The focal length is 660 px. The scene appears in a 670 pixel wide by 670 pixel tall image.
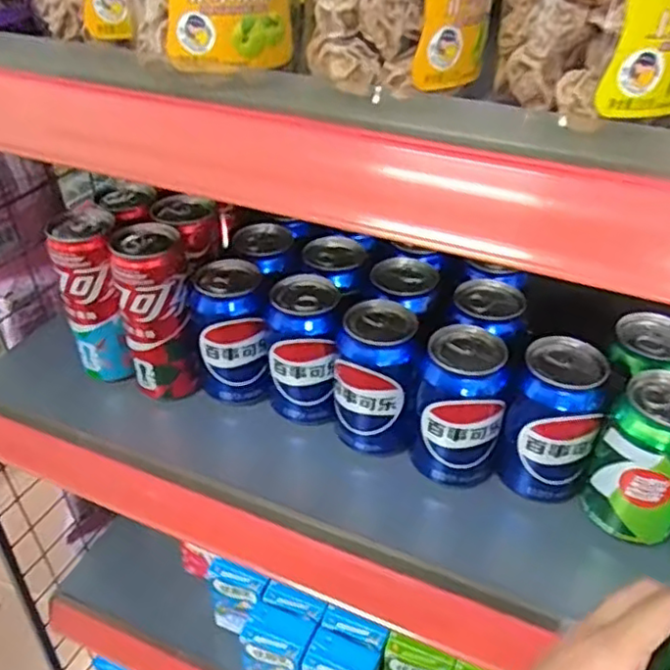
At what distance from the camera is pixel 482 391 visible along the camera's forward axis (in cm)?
45.2

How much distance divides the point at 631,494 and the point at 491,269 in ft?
0.686

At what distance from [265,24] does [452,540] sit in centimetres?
42.8

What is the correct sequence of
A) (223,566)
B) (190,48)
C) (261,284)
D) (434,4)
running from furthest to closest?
(223,566)
(261,284)
(190,48)
(434,4)

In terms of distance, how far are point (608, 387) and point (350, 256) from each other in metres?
0.235

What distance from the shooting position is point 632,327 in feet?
1.541

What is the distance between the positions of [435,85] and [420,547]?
0.412 meters

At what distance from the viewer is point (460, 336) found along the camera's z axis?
46.2 centimetres

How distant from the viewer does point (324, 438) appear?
1.798 feet

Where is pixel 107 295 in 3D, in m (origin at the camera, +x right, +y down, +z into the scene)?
(-0.185, -0.032, 0.533)

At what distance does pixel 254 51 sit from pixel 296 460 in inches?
14.55

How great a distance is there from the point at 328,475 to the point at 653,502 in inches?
10.18

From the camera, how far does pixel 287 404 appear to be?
1.785 ft

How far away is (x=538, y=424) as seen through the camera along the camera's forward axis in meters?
0.446

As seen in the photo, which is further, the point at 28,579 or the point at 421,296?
the point at 28,579

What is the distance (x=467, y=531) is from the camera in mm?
542

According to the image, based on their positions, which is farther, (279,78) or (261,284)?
(261,284)

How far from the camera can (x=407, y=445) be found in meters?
0.508

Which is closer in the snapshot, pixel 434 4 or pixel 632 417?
pixel 434 4

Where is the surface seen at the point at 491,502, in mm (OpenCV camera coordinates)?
(121, 131, 511)

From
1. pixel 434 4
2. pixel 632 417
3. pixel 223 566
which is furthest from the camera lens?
pixel 223 566

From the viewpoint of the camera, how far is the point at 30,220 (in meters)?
0.635

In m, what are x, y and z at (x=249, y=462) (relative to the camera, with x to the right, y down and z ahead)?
(-0.078, 0.116, 0.597)
